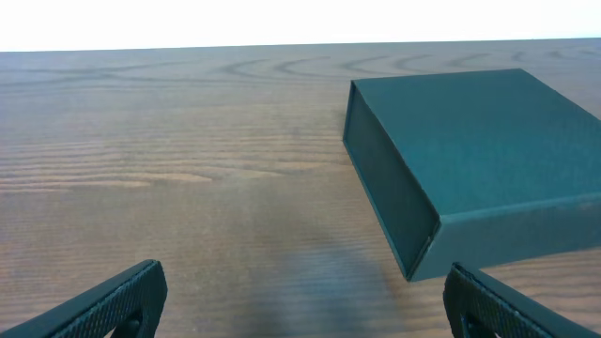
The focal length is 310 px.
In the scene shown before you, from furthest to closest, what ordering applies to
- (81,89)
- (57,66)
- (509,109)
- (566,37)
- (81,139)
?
(566,37), (57,66), (81,89), (81,139), (509,109)

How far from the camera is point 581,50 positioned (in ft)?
2.00

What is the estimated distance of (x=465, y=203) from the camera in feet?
0.64

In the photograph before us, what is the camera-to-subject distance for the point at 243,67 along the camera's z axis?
0.51m

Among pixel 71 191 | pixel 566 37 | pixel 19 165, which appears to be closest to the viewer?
pixel 71 191

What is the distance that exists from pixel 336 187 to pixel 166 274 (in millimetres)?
174

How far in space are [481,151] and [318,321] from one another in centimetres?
17.6

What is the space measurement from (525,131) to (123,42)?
62.7 cm

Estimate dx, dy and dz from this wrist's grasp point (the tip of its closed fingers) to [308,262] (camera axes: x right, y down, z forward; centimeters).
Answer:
(0.5, 4.3, 15.8)

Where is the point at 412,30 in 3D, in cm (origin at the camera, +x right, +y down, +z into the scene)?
(21.9, -27.9, 60.7)

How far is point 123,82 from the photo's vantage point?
458 millimetres

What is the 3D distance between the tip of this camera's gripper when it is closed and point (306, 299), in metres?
0.15

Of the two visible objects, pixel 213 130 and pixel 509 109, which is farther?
pixel 213 130

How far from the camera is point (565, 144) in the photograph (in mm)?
242

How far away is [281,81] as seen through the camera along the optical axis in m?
0.47

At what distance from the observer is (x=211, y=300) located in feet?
0.74

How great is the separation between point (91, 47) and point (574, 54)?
91.7 cm

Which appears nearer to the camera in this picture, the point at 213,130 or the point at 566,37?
the point at 213,130

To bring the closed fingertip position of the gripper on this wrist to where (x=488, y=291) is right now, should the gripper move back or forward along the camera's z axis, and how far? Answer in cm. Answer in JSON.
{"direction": "back", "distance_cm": 2.3}

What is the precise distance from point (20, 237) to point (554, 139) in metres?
0.46

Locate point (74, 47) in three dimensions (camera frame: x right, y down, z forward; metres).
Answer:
(-0.412, -0.220, 0.543)

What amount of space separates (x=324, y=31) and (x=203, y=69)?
0.25m

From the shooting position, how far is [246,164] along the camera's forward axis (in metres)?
0.34

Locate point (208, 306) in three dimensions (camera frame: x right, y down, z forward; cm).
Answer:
(-7.0, 10.1, 22.4)

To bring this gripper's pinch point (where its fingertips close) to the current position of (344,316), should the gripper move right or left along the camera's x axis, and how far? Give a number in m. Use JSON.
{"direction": "right", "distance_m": 0.031}

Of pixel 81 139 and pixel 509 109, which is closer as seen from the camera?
pixel 509 109

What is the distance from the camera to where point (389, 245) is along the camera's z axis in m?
0.27
